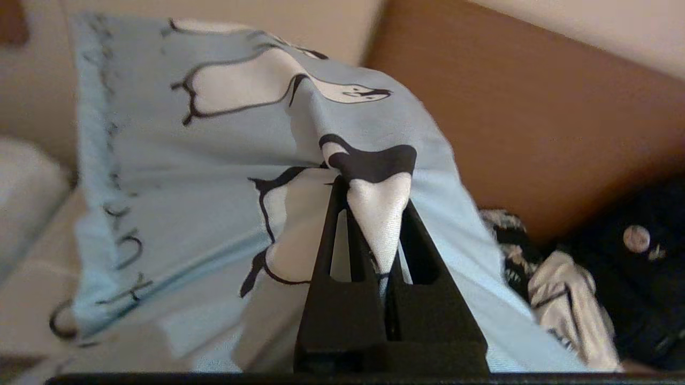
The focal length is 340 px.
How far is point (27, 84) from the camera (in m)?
0.630
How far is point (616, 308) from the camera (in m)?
0.749
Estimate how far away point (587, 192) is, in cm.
81.2
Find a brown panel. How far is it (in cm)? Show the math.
Pixel: (535, 117)
Opposite edges: (491, 207), (554, 33)
Size in the image = sqrt((554 - 491)^2 + (207 - 33)^2) = 185 px
True size ≈ 40.2 cm
Depth = focal length * true size / size in the image = 340 * 40.2 / 185 = 73.9 cm
